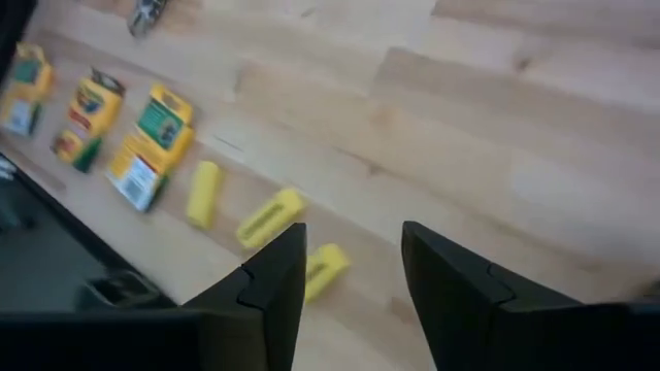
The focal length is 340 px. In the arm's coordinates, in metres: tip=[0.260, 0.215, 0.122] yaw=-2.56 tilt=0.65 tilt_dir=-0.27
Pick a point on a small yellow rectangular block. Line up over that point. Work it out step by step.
Small yellow rectangular block: at (328, 262)
Going straight down, the gripper lands at: (432, 229)
Error right in the image ~ -0.071 m
Error up in the image ~ -0.025 m
Image right, in the arm's axes = (cos(yaw), sin(yaw)) = (cos(-2.56), sin(-2.56)) = (-0.836, -0.549)
Image up, in the arm's axes = (-sin(yaw), cos(yaw)) = (0.549, -0.836)
Move = error right * image right + error up * image up = -0.071 * (-0.836, -0.549) + (-0.025) * (0.549, -0.836) = (0.046, 0.060) m
Target = tip + move = (0.260, 0.215) + (0.046, 0.060) = (0.306, 0.275) m
Distance to move = sqrt(0.046**2 + 0.060**2) = 0.076 m
Already lined up (within 0.02 m)? 0.076 >= 0.02, so no
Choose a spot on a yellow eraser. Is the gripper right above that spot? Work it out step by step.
Yellow eraser: at (260, 227)
Going straight down, the gripper lands at: (432, 229)
Error right in the image ~ -0.128 m
Error up in the image ~ -0.001 m
Image right, in the arm's axes = (cos(yaw), sin(yaw)) = (cos(-2.56), sin(-2.56)) = (-0.836, -0.549)
Image up, in the arm's axes = (-sin(yaw), cos(yaw)) = (0.549, -0.836)
Move = error right * image right + error up * image up = -0.128 * (-0.836, -0.549) + (-0.001) * (0.549, -0.836) = (0.106, 0.071) m
Target = tip + move = (0.260, 0.215) + (0.106, 0.071) = (0.366, 0.286) m
Distance to move = sqrt(0.106**2 + 0.071**2) = 0.128 m
Lined up (within 0.02 m)? 0.128 >= 0.02, so no
